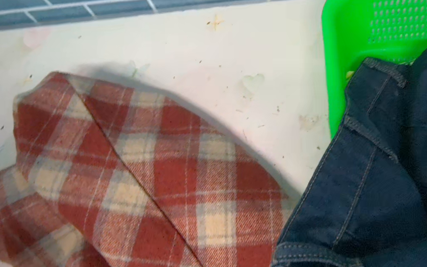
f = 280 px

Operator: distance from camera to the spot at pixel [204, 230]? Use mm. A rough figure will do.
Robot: Around 288 mm.
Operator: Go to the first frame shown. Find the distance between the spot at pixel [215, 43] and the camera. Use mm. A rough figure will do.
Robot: Around 474 mm.
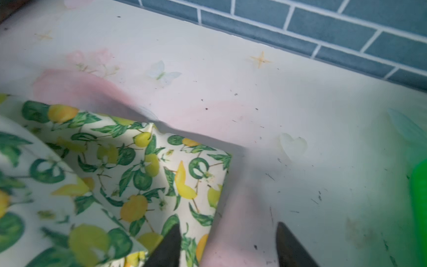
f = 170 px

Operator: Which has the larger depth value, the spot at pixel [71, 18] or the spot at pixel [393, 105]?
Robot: The spot at pixel [71, 18].
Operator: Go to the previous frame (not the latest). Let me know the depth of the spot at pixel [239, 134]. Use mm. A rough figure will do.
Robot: Around 393 mm.
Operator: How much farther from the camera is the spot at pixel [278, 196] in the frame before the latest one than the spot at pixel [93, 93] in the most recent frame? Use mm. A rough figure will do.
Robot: 67 mm.
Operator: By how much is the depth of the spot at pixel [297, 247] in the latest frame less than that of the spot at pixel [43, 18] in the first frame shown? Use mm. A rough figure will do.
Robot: 576 mm.
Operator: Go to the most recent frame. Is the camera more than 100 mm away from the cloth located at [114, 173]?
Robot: Yep.
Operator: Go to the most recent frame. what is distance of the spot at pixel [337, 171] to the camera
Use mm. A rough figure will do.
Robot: Around 184 mm.
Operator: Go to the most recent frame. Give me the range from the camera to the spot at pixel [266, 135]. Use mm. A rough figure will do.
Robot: Around 203 mm.
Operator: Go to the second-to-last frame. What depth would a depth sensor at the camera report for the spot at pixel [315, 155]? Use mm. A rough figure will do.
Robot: Around 345 mm.
